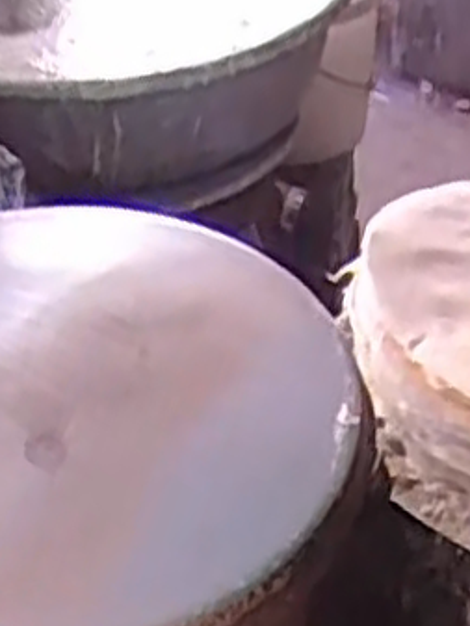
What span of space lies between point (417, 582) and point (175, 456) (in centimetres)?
38.1

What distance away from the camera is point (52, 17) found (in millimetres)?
1556

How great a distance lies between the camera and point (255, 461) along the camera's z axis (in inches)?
25.61

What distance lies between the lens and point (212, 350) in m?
0.70

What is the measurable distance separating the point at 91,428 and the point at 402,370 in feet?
1.00

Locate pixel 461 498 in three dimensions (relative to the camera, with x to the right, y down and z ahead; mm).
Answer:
(163, 134, 880)

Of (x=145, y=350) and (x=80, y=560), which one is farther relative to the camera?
(x=145, y=350)

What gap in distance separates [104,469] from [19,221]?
0.23m

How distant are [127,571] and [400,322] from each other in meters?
0.36

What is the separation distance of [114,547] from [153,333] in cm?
14.8

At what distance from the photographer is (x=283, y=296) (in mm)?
755

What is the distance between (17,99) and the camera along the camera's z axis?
127.0cm

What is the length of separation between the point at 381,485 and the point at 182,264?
0.837 ft

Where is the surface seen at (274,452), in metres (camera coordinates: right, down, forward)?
(0.021, 0.075, 0.656)

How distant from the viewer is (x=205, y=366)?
27.36 inches

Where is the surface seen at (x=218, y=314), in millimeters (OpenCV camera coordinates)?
(-10, 2, 732)

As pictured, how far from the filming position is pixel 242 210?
1509 millimetres

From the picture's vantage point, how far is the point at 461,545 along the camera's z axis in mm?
882

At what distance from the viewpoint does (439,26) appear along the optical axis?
2.44m
